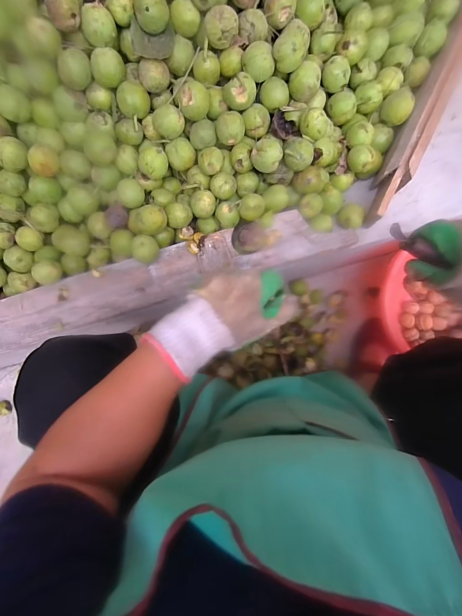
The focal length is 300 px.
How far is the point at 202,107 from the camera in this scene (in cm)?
45.0

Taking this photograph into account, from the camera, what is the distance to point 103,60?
42.0 cm

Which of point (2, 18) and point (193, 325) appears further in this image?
point (2, 18)

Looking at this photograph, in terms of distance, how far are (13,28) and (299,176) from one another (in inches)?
17.23

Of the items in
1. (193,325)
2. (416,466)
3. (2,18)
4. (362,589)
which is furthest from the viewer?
(2,18)

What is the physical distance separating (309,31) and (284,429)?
590 millimetres

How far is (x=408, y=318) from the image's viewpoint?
68.8 centimetres

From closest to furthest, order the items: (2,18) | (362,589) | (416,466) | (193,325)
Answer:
(362,589) < (416,466) < (193,325) < (2,18)

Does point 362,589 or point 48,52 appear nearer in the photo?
point 362,589

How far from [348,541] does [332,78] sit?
60.1cm

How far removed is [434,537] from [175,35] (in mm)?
621

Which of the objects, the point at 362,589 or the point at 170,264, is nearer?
the point at 362,589

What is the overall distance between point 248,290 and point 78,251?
32.9 centimetres

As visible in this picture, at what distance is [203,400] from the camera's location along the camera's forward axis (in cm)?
43.2

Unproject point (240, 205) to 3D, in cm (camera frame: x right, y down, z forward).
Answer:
(1.6, -16.7, 48.9)

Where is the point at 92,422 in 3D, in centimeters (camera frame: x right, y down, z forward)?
(-12.3, 10.3, 26.8)

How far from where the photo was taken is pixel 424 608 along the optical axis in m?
0.137

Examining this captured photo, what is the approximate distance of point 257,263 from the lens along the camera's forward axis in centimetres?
50.3

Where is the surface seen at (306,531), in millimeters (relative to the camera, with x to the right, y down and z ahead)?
(42, 124, 165)

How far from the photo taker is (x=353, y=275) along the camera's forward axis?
0.689m

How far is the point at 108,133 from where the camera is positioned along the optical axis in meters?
0.450

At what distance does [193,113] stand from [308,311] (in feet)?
1.555

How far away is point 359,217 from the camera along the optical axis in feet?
1.698
